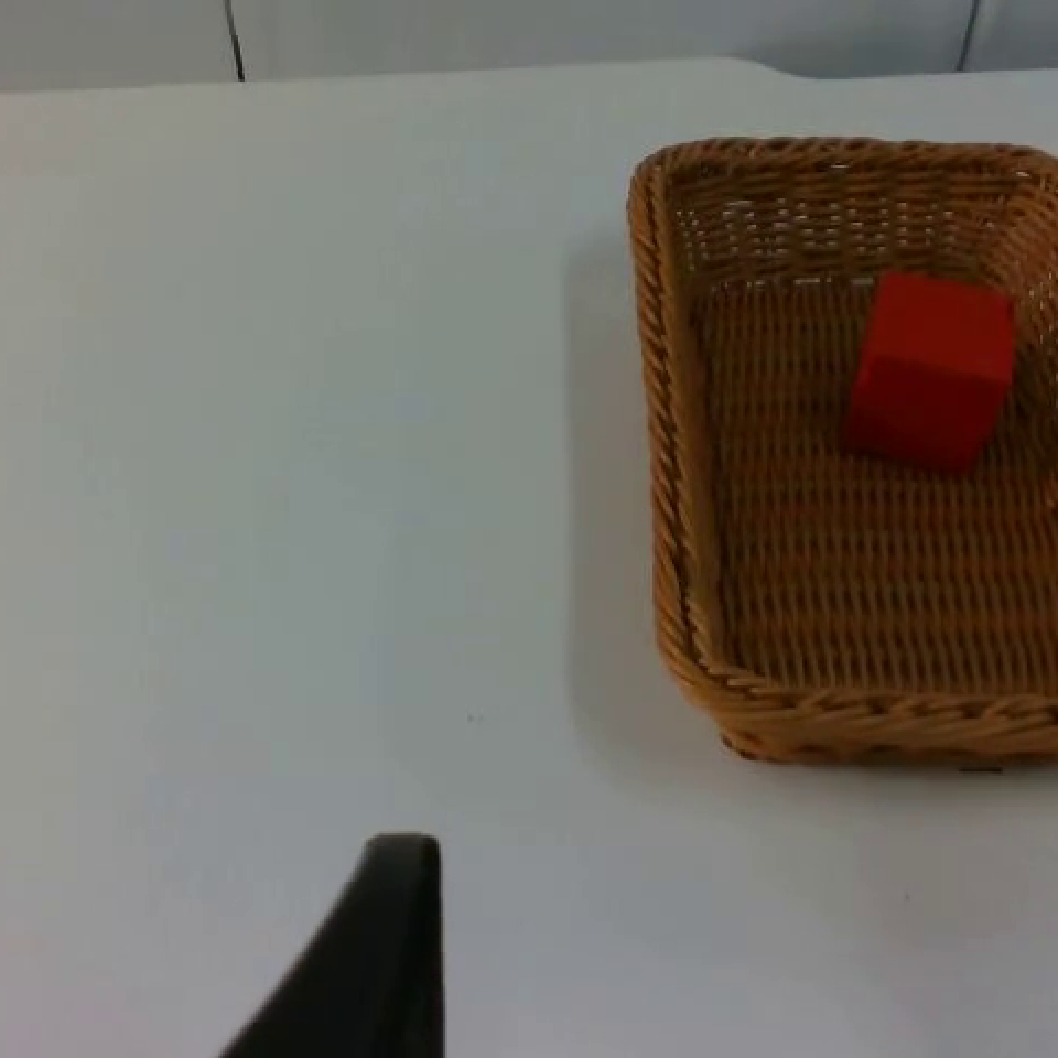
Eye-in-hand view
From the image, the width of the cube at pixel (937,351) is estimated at 0.05 metres.
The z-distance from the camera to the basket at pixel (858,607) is 0.48 metres.
